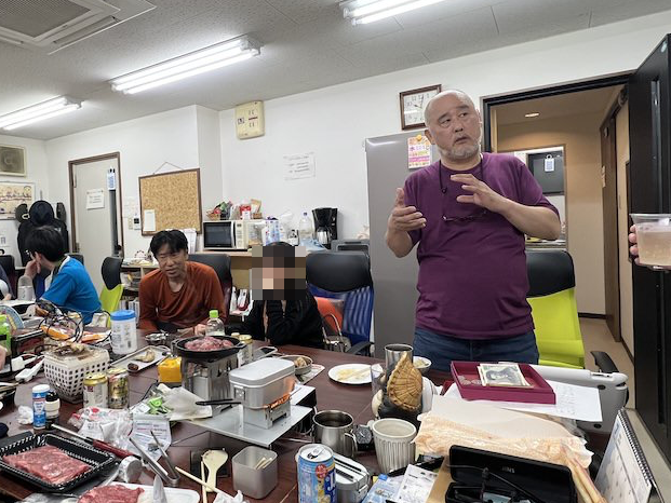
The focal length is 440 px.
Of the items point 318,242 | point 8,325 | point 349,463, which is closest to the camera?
point 349,463

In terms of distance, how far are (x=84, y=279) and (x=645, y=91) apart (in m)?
3.97

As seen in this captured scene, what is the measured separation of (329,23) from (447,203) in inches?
75.2

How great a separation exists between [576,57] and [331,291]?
2.73 metres

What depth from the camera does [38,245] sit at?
9.32ft

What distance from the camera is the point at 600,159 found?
6.51 meters

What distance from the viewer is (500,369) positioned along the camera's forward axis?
151cm

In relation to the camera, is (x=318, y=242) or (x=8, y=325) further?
(x=318, y=242)

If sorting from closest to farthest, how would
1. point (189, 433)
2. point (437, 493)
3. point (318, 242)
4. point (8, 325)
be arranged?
1. point (437, 493)
2. point (189, 433)
3. point (8, 325)
4. point (318, 242)

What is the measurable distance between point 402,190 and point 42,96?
13.3 feet

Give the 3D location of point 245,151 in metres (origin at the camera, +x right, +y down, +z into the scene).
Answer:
(-1.12, -1.21, 5.10)

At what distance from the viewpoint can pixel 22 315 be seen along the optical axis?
264 cm

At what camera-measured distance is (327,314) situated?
2904 millimetres

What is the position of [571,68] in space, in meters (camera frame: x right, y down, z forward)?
(1.80, -1.48, 3.88)

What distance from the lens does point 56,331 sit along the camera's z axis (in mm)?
2134

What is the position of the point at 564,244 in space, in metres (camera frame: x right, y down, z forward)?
(2.65, -0.11, 5.98)

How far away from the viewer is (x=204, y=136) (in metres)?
4.96

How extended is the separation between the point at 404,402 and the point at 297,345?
3.64 ft

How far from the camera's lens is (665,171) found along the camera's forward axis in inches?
114

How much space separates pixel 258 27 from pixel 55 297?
2.47m

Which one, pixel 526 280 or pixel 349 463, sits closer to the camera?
pixel 349 463

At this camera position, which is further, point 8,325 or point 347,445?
point 8,325

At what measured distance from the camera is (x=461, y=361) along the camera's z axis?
6.42 feet
